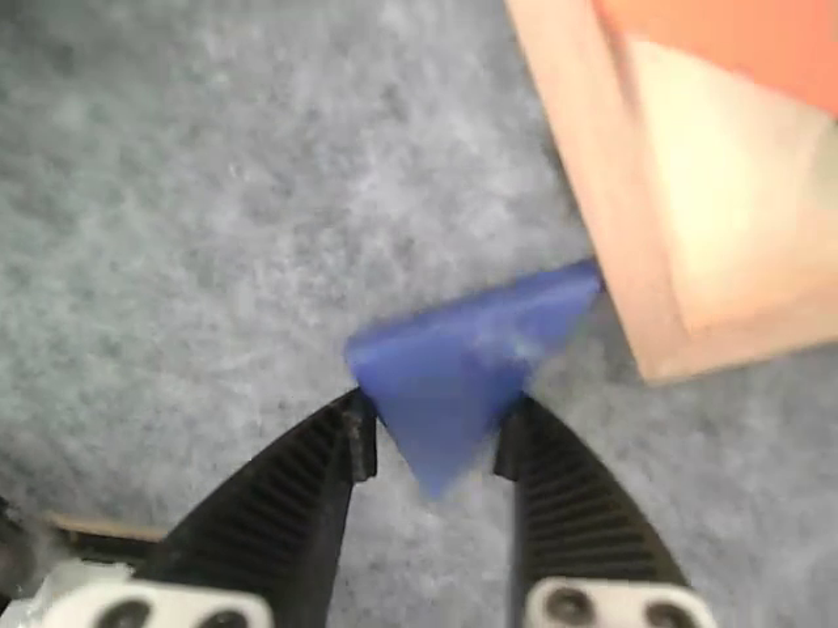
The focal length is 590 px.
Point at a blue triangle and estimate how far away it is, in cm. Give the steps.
Pixel: (440, 372)
Opposite edges: (386, 422), (595, 295)
Size in pixels = √((595 - 386)² + (422 - 295)²) = 245 px
Actual size ≈ 5.1 cm
Depth = focal length × actual size / size in pixels = 590 × 5.1 / 245 = 12.3 cm
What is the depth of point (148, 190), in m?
0.106
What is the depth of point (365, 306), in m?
0.117
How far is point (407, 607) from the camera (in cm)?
17.7
